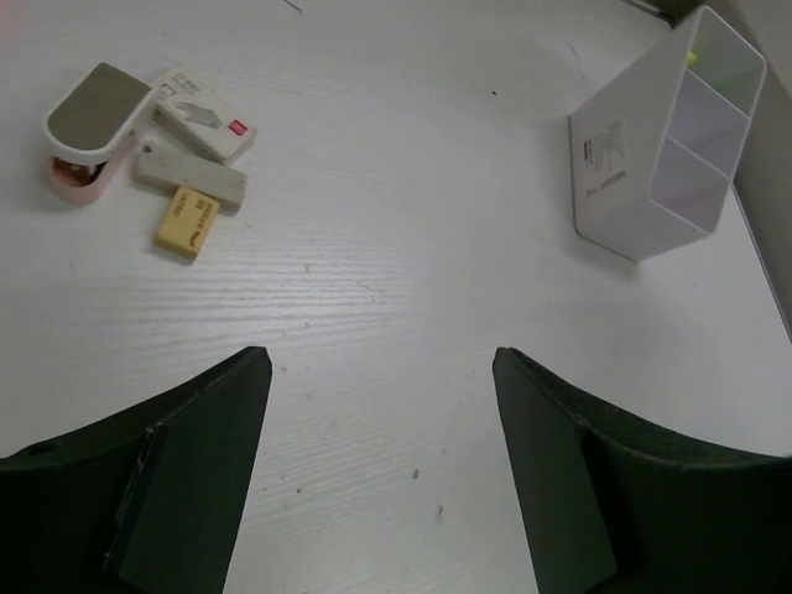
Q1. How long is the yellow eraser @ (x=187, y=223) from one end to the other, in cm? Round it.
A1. 3 centimeters

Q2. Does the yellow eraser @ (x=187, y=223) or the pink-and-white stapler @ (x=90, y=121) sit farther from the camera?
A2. the yellow eraser

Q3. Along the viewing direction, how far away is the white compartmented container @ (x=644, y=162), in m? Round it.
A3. 0.38 meters

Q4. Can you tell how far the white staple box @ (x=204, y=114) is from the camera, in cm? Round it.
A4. 26 centimeters

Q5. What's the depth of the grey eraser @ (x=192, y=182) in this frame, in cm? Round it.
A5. 25 centimeters

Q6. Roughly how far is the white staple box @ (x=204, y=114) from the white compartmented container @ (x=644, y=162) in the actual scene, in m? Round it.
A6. 0.32 meters

